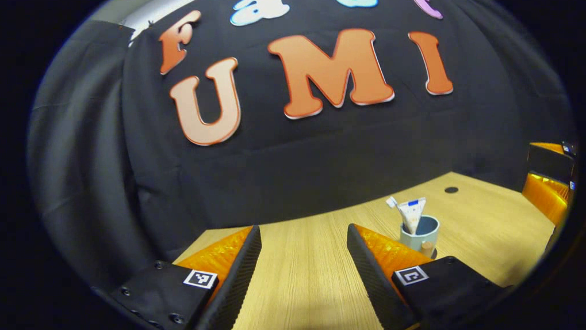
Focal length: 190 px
What's the camera's distance to point (291, 192) in centimeters? Number only. -> 55.5
Depth-wise, point (300, 88) or point (264, 180): which comes first? -> point (300, 88)
Please identify which of point (155, 230) and point (415, 113) is nearest the camera. -> point (415, 113)
More than 5 centimeters between the camera and point (210, 256)? Yes or no? -> yes
